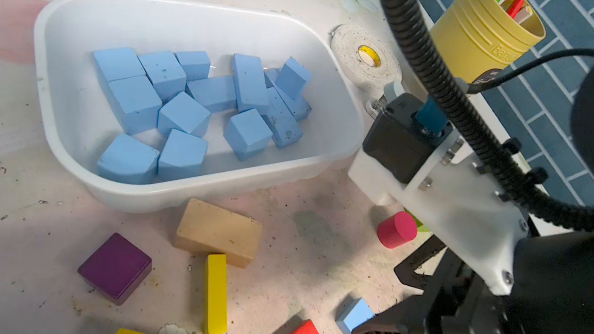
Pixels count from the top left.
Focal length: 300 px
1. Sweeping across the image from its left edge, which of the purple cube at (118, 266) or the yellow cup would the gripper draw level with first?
the purple cube
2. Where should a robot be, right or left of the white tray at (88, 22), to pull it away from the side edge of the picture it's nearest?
right
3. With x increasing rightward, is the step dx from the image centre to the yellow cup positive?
yes
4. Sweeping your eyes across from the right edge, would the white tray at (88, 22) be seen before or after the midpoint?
after
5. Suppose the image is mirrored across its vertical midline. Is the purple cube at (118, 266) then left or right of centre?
right
